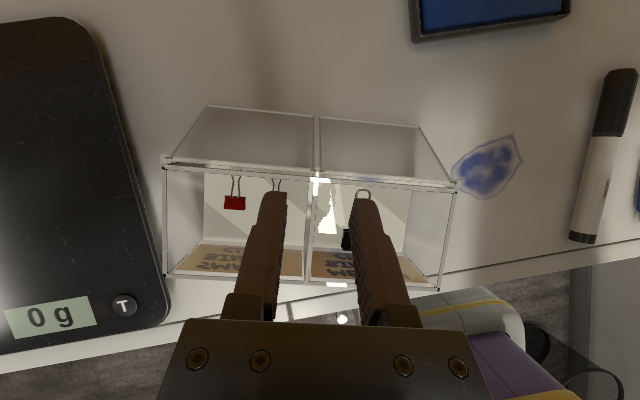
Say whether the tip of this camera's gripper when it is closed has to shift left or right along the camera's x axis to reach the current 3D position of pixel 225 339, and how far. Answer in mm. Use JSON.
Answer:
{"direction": "left", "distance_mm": 21}

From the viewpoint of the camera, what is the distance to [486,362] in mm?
366

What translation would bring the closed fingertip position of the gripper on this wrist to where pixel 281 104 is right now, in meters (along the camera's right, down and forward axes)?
(-0.028, -0.075, 0.076)

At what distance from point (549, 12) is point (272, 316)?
267 millimetres

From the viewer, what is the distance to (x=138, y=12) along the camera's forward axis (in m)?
0.189

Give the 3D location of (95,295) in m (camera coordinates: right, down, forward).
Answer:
(-0.166, 0.071, 0.205)

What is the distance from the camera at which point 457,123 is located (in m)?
0.218

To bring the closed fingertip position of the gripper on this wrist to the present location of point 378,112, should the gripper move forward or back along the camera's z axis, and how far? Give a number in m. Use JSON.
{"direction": "forward", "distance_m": 0.082}

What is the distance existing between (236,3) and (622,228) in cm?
36.8

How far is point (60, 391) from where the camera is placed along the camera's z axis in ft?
3.634

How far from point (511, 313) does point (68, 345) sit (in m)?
0.535

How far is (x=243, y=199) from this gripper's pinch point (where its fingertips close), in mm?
98

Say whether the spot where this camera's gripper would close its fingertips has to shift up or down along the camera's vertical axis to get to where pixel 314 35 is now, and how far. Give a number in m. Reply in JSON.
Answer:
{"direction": "up", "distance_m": 0.122}

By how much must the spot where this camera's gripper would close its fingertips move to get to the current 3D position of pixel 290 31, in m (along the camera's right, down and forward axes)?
(-0.021, -0.124, 0.067)

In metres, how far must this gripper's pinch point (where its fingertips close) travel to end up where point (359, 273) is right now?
0.039

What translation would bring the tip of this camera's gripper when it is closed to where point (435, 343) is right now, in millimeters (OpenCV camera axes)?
(28, 31, -64)

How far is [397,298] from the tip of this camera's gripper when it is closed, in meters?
0.057

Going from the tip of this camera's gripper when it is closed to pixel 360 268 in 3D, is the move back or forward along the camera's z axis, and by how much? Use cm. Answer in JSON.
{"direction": "back", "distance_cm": 2.9}

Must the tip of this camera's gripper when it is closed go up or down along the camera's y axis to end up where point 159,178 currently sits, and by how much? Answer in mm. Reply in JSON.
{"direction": "up", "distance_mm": 20}

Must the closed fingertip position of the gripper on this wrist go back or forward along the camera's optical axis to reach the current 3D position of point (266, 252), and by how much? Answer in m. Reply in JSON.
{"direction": "back", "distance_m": 0.036}
